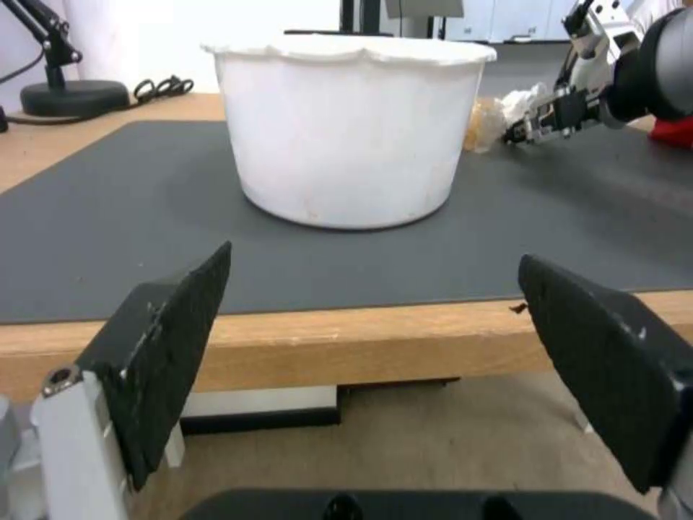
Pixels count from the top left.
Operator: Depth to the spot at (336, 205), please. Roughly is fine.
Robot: 243 mm
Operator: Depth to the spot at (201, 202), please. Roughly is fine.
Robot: 290 mm
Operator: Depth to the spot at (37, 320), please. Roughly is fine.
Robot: 177 mm
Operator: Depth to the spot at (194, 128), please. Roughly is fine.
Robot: 476 mm
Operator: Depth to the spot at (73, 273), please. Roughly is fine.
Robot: 208 mm
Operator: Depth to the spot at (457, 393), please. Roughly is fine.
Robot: 1192 mm
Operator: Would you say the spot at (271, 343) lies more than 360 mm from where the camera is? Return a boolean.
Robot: false
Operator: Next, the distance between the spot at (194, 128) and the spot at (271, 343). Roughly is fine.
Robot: 381 mm
